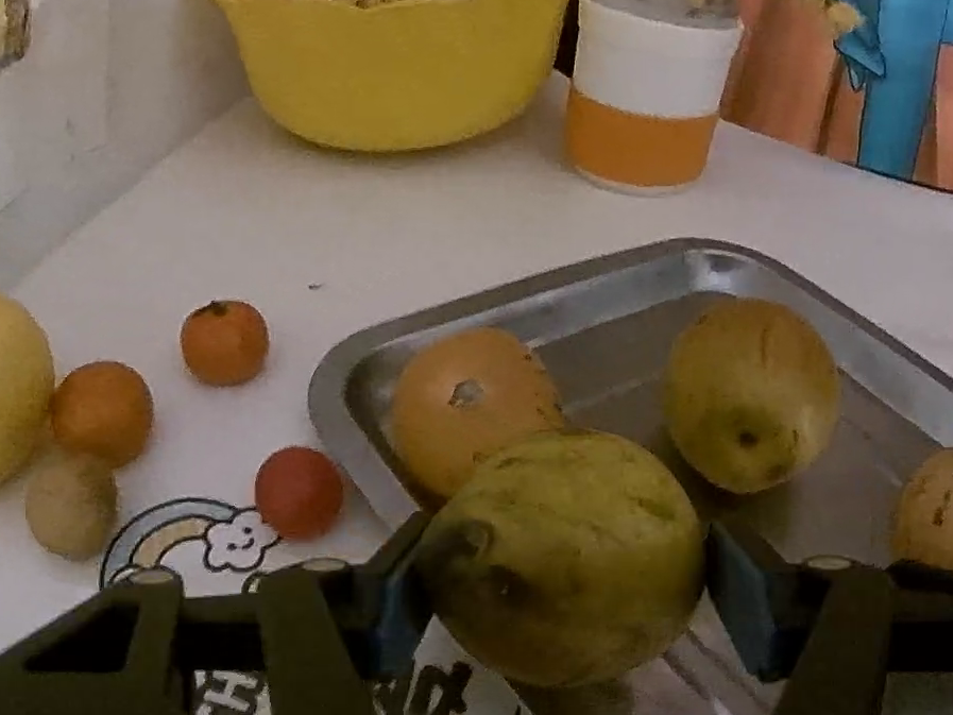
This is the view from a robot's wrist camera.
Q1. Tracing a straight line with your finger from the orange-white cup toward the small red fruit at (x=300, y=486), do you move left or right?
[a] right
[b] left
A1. [b] left

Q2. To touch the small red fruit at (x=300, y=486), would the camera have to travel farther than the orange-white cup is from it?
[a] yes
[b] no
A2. [b] no

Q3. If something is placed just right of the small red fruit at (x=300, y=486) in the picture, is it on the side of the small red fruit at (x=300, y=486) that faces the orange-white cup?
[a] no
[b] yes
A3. [b] yes

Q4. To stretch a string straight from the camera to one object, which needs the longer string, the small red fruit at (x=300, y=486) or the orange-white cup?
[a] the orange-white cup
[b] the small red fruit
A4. [a] the orange-white cup

